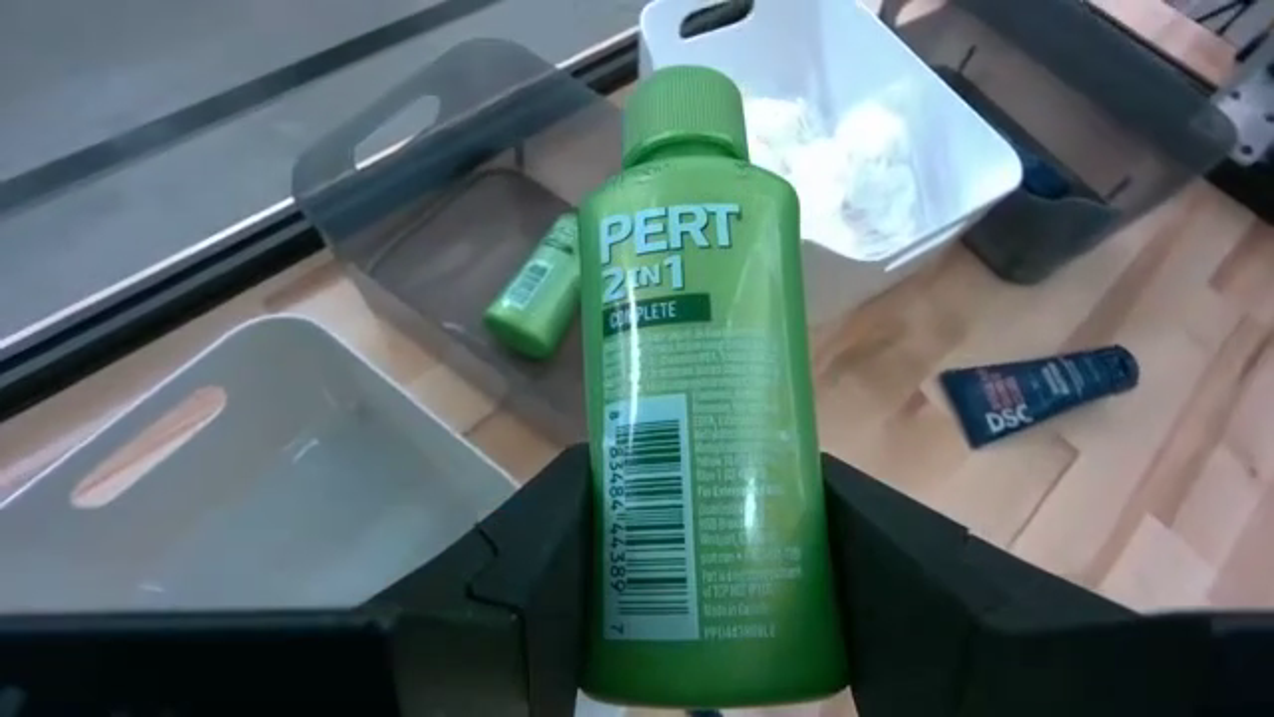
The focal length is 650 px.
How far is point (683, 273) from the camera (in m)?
0.086
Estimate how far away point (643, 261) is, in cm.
8.8
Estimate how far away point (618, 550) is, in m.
0.080
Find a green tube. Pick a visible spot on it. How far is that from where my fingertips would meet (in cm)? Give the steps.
Where the fingertips would meet: at (702, 478), depth ≈ 11.0 cm
Green tube: at (701, 399), depth ≈ 8.1 cm
Ahead = object depth - fingertip depth = 8.1 - 11.0 = -2.9 cm
Right of the fingertips ≈ -0.3 cm
Down from the fingertips ≈ -1.5 cm
Straight-line distance = √(ahead² + right² + down²) = √((-2.9)² + (-0.3)² + (-1.5)²) = 3.3 cm
